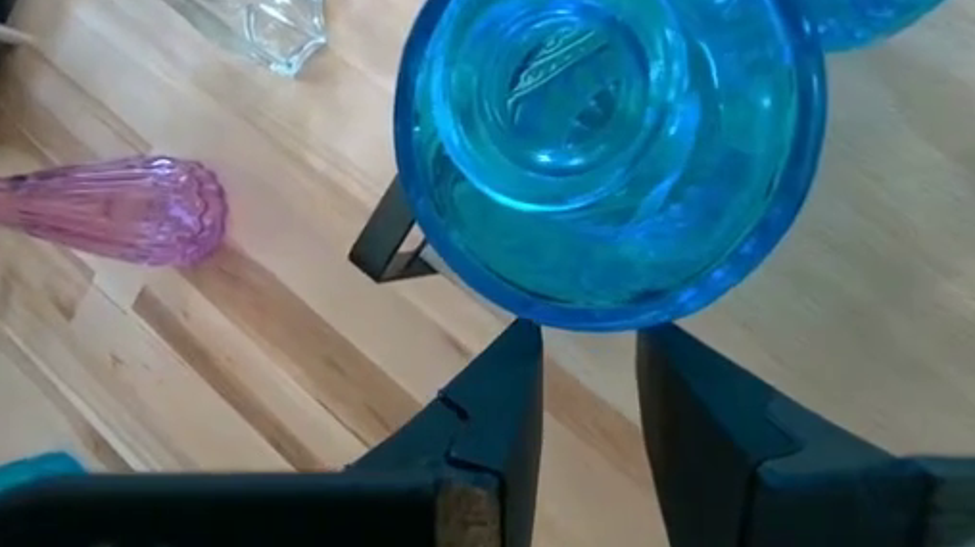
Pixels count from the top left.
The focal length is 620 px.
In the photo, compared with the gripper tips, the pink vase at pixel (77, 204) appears higher.
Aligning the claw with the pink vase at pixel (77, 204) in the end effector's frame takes 9.8 in left and 1.7 in down.
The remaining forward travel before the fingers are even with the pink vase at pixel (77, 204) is 8.3 in.
